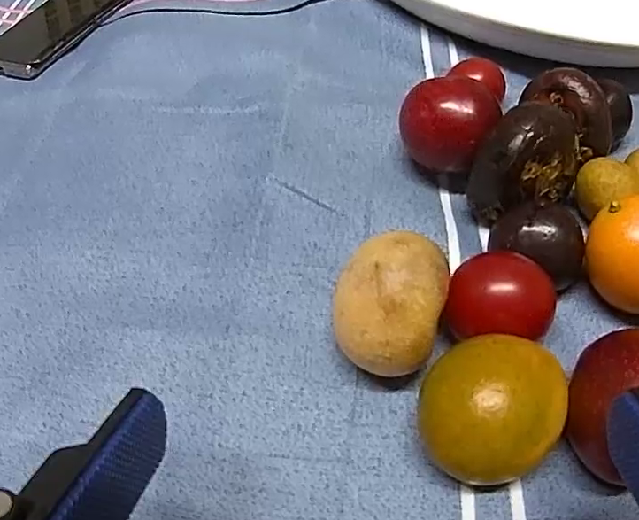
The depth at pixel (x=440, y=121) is 7.2 in.
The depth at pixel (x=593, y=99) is 7.1 in.
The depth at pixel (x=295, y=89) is 9.7 in.
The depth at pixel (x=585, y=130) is 7.2 in.
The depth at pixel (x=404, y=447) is 5.6 in.
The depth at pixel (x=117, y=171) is 8.8 in.
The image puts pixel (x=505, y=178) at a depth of 6.7 in.
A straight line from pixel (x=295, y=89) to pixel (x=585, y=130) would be 5.2 in long.
